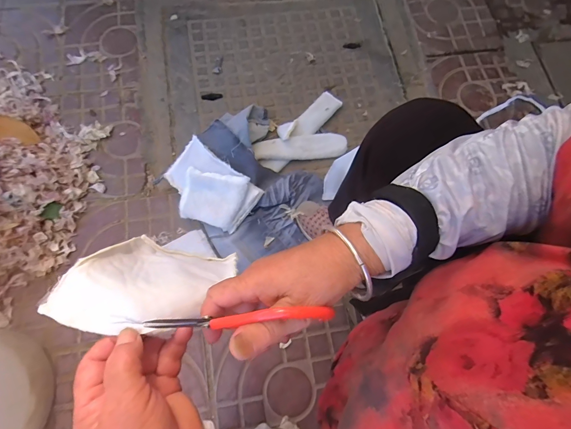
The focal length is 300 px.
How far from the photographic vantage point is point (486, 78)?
75.0 centimetres

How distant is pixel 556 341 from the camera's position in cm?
14.9

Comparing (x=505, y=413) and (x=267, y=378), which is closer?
(x=505, y=413)

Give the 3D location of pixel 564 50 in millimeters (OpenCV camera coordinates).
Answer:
(670, -394, 736)

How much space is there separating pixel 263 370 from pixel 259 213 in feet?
1.055

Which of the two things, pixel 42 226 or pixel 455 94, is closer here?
pixel 42 226

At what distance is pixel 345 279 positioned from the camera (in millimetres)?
208

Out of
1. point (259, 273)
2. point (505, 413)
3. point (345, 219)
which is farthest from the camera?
point (345, 219)

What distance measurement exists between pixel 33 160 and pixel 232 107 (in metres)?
0.454

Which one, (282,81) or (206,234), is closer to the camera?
(206,234)

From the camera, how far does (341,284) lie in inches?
8.15

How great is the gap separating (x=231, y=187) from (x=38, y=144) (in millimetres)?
450

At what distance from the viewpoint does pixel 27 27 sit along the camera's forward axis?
0.772m

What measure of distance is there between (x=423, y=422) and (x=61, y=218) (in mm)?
741

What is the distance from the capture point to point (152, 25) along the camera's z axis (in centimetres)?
79.6

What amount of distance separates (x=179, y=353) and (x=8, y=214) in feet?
2.009

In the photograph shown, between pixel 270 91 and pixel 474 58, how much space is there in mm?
525

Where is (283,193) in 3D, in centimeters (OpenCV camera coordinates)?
(-0.4, -4.5, 65.4)

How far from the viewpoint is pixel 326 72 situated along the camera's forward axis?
2.601 feet

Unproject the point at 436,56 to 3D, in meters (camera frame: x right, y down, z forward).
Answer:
(0.390, -0.408, 0.788)

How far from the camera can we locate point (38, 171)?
2.056 ft

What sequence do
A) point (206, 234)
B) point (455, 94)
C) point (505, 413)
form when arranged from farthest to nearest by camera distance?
point (455, 94), point (206, 234), point (505, 413)

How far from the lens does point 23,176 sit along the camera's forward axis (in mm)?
613
